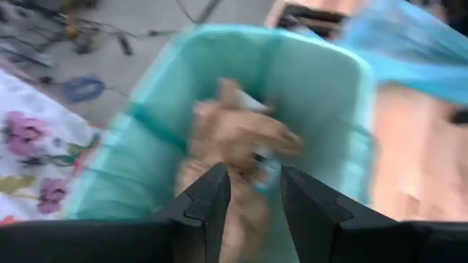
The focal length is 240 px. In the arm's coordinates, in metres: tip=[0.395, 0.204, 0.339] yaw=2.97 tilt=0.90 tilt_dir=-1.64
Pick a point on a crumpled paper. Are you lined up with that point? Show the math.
Crumpled paper: at (241, 139)
Going straight down, the gripper lands at: (270, 248)
Error right in the image ≈ -0.020 m
Error up in the image ≈ 0.084 m
Image right, in the arm's axes = (cos(yaw), sin(yaw)) = (cos(2.97), sin(2.97)) = (-0.985, 0.171)
Image up, in the arm's axes = (-sin(yaw), cos(yaw)) = (-0.171, -0.985)
Move = error right × image right + error up × image up = -0.020 × (-0.985, 0.171) + 0.084 × (-0.171, -0.985) = (0.005, -0.086) m
New position = tip + move = (0.395, 0.204) + (0.005, -0.086) = (0.400, 0.118) m
Length of the move = √(0.005² + (-0.086)²) = 0.086 m
Lined up (within 0.02 m)? 0.086 ≥ 0.02, so no
